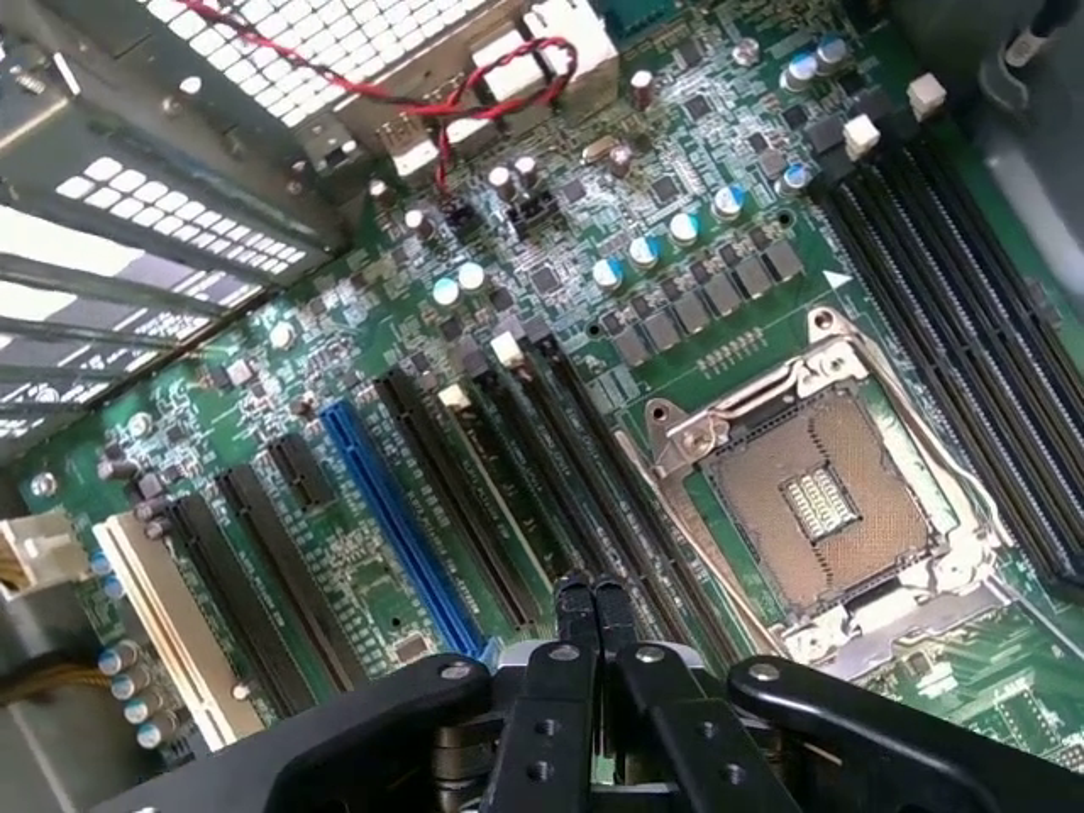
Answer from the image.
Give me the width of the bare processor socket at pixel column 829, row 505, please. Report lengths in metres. 0.078 meters.
